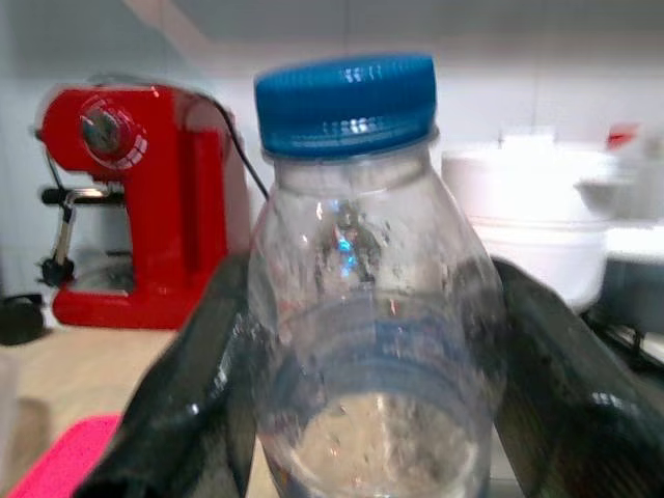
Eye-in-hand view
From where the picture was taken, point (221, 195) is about 0.500 meters away.
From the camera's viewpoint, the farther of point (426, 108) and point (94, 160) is point (94, 160).
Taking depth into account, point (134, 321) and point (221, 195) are 0.174 meters apart.
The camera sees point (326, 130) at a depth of 0.063 meters.
